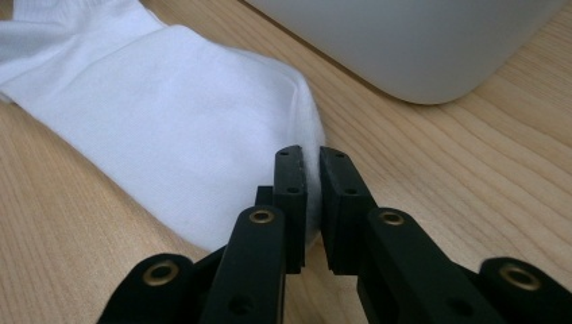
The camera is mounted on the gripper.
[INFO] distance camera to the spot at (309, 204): 9.3 cm
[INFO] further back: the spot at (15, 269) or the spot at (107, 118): the spot at (107, 118)
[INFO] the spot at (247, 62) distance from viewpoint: 14.2 cm
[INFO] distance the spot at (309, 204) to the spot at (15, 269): 11.6 cm
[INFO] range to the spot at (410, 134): 13.3 cm
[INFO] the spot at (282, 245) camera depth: 6.2 cm
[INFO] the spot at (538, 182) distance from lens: 11.8 cm
